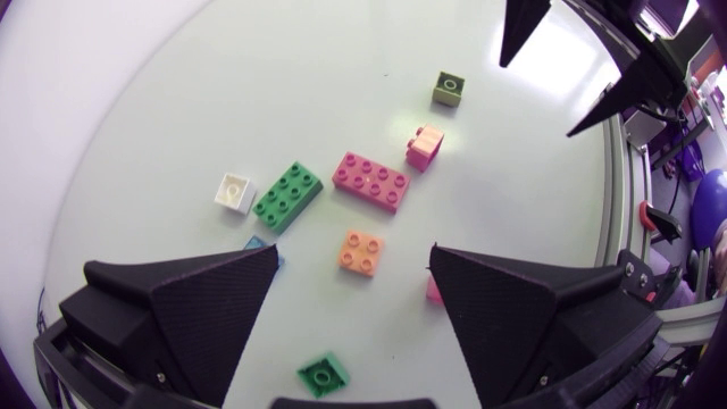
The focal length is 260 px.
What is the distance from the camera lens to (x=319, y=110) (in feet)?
0.919

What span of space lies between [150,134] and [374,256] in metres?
0.378

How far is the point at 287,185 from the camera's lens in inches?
8.98

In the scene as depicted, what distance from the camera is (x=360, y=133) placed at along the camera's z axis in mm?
263

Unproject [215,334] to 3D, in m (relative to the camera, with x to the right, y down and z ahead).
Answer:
(-0.042, 0.046, 0.062)

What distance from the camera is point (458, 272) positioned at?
3.38 inches

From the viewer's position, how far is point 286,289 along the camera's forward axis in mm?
214

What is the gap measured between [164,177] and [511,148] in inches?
16.65

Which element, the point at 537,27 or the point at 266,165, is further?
the point at 537,27

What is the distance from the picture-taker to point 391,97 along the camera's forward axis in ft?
0.909

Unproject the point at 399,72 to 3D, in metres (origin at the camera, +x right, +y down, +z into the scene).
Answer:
(0.058, -0.137, 0.291)

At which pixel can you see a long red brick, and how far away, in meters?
(372, 181), 0.223 meters

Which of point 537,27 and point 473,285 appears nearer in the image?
point 473,285

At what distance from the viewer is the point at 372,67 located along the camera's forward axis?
298mm

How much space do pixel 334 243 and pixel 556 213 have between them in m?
0.232

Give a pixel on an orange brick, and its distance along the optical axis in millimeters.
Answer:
[362, 252], 201 millimeters

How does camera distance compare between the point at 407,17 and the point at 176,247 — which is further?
the point at 407,17

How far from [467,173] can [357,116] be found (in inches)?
5.09

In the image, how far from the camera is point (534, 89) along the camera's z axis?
0.266 meters
